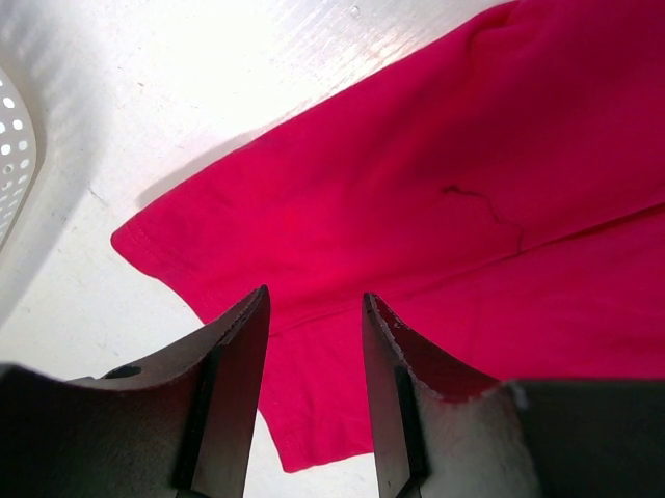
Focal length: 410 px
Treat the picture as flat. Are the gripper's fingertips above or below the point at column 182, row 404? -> The gripper's fingertips appear above the point at column 182, row 404 in the picture.
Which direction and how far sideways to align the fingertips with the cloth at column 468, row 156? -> Roughly 6.6 centimetres to the right for the cloth at column 468, row 156.
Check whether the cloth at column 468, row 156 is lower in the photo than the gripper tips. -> No.
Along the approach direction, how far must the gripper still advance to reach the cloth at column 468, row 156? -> Something like 6.8 centimetres.
